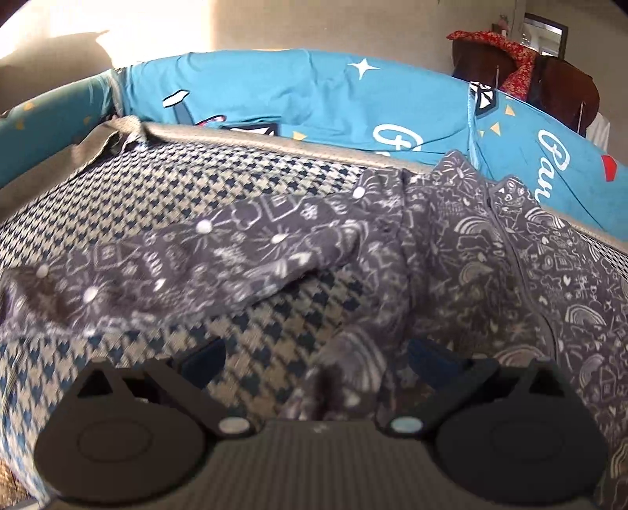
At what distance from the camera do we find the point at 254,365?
172 mm

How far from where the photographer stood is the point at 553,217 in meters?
0.323

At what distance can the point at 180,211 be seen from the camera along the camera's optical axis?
289 millimetres

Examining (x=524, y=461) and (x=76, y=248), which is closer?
(x=524, y=461)

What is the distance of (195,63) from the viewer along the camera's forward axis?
0.393m

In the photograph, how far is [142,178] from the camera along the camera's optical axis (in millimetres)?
323

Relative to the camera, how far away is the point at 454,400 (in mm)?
68

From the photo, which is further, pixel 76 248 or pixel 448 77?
pixel 448 77

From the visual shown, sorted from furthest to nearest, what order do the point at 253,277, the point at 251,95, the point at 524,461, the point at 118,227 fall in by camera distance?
the point at 251,95 → the point at 118,227 → the point at 253,277 → the point at 524,461

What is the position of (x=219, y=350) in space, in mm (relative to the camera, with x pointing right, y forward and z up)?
(-45, 121, -35)

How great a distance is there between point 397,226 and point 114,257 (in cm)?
25.8

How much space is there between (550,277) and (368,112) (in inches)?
13.52

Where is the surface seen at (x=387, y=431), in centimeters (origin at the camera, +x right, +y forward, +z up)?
(1.6, 6.0, -3.8)

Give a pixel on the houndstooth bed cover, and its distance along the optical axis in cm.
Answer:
(251, 184), 32.9 cm

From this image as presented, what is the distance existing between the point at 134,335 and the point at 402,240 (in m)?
0.224

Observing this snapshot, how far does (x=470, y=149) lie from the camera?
0.388m

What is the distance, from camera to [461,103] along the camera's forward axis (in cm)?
36.3

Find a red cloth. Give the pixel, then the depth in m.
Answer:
(517, 59), 0.747 m

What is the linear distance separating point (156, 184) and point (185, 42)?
58.7cm
